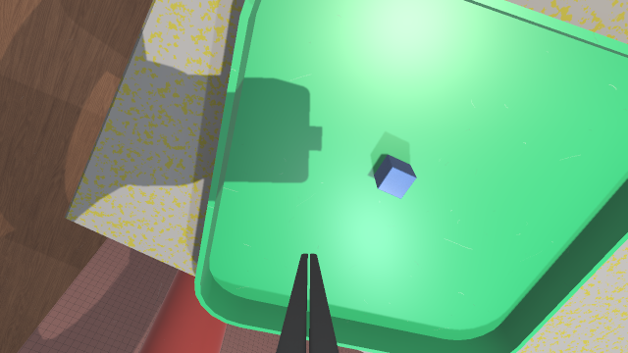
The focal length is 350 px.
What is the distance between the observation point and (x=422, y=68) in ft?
0.706

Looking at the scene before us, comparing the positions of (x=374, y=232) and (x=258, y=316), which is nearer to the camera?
(x=374, y=232)

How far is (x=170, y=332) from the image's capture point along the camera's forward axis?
396 mm

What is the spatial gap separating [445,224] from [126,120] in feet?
0.811

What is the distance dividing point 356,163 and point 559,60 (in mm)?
139

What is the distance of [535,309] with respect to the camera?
0.303m

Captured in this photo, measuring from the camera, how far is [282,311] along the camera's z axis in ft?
1.054

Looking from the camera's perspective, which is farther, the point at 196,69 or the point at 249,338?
the point at 249,338

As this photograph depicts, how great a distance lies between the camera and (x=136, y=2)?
83.5 cm

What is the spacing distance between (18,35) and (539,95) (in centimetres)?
114.0

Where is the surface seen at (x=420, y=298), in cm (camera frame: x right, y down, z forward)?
(9.7, 11.2, 31.9)

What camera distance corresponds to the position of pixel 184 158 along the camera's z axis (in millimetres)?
252

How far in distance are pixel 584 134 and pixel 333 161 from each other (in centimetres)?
17.1

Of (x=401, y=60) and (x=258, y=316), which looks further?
(x=258, y=316)

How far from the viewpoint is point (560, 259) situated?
0.291 m

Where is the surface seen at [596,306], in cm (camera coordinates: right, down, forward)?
(26.4, 12.2, 32.7)

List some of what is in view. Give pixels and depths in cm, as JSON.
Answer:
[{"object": "tray", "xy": [472, 144], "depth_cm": 24.1}, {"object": "cube", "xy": [394, 176], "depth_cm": 23.2}]

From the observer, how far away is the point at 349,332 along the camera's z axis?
1.058 ft
